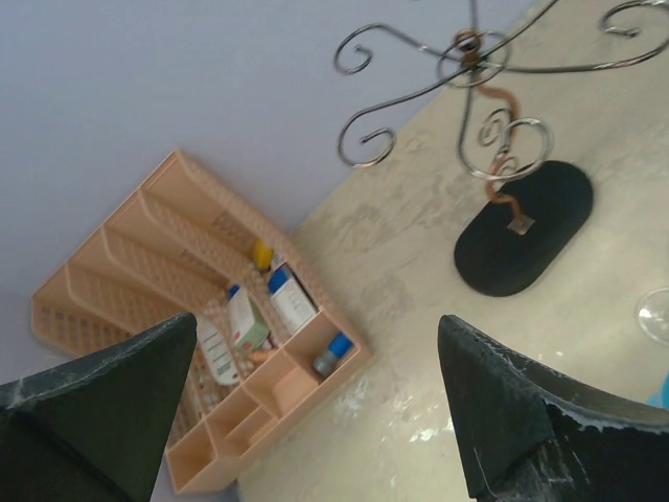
What's the distance to the spot at pixel column 371, row 384 from the camera position (inches)? No need to be exact. 23
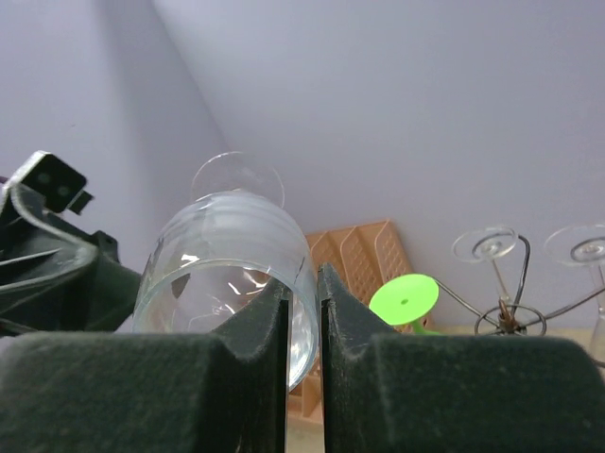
What's the distance to the spot at pixel column 467, row 77 from the camera position (inches)? No need to be exact. 22
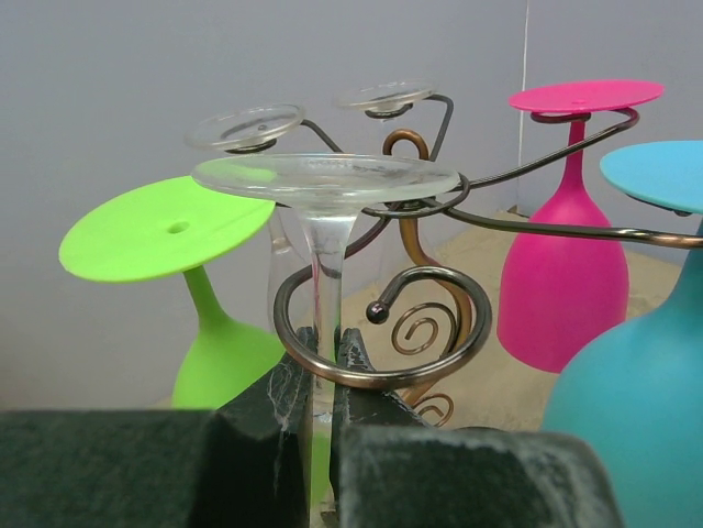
What's the distance to the spot at pixel column 673, row 492 from the camera position (inches)? No need to be exact. 6
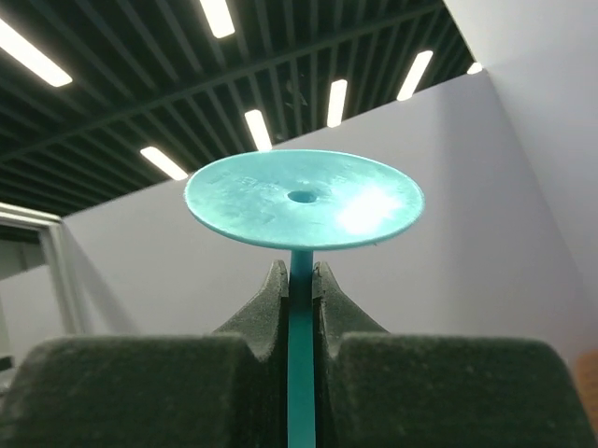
What's the distance to the spot at pixel column 36, row 291 from the camera position (inches)? No need to be exact. 39
